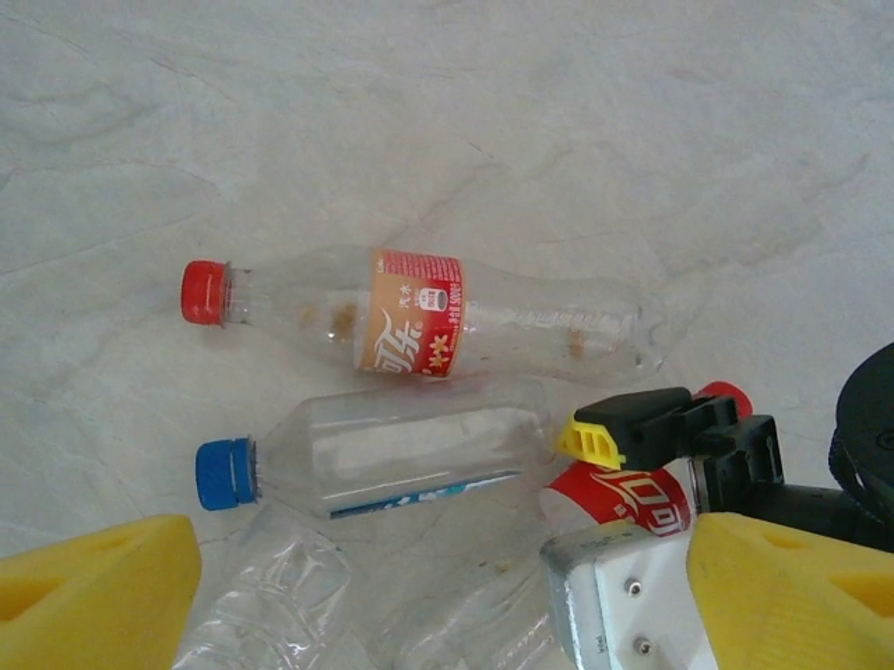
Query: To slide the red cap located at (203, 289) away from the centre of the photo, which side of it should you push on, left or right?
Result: right
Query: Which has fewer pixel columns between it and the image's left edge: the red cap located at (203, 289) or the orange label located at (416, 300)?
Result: the red cap
